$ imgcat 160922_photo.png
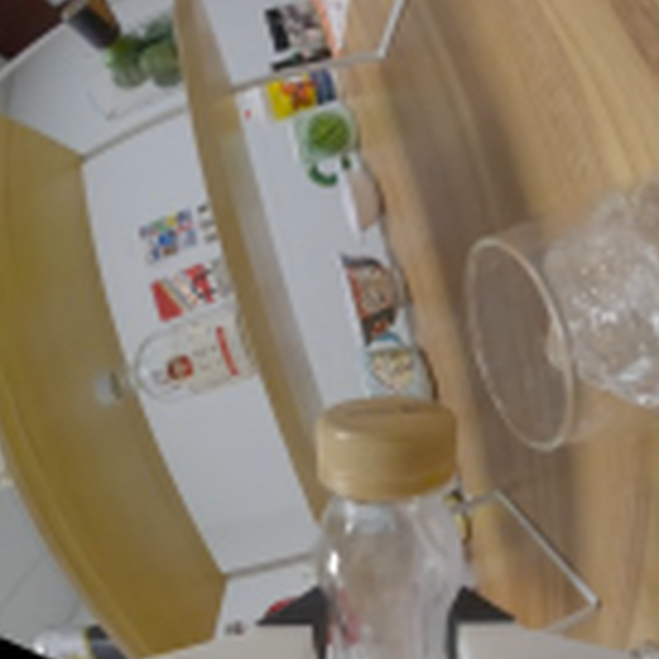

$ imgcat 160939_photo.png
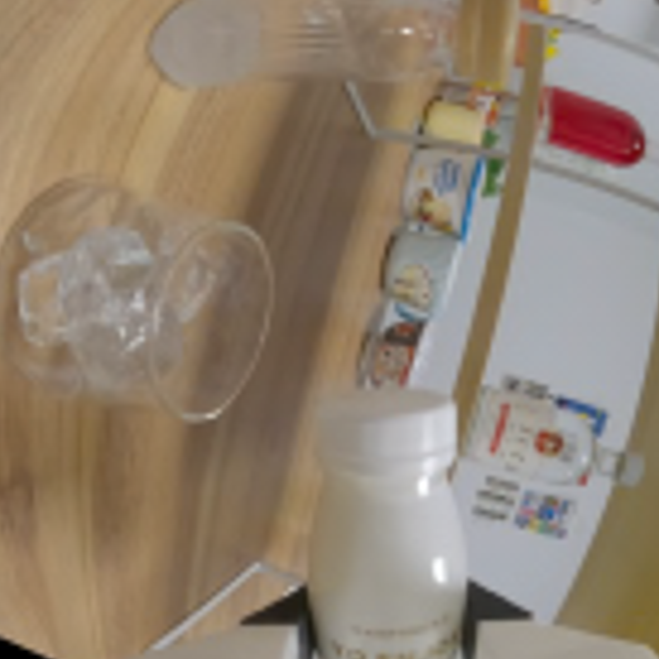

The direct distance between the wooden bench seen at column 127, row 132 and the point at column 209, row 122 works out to 56 mm.
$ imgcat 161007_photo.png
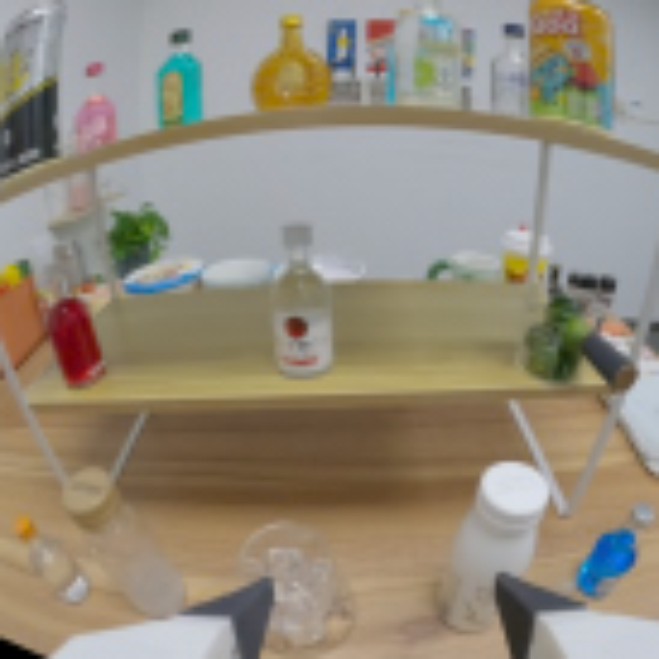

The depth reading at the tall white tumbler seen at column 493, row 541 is 197 mm.
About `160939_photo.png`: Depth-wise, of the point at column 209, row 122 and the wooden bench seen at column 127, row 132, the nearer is the wooden bench seen at column 127, row 132.
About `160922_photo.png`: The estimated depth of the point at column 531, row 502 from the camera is 314 mm.
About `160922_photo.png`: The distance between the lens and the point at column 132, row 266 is 1991 mm.
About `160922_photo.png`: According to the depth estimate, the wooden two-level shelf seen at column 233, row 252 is 173 mm from the camera.
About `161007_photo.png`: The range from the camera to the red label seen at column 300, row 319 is 259 mm.
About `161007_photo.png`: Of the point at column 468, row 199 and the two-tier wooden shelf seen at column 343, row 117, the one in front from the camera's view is the two-tier wooden shelf seen at column 343, row 117.
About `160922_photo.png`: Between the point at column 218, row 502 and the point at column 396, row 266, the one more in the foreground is the point at column 396, row 266.
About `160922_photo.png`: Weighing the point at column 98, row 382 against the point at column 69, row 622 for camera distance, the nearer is the point at column 98, row 382.
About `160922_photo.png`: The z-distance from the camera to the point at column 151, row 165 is 1946 mm.
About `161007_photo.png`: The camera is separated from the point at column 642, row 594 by 232 mm.
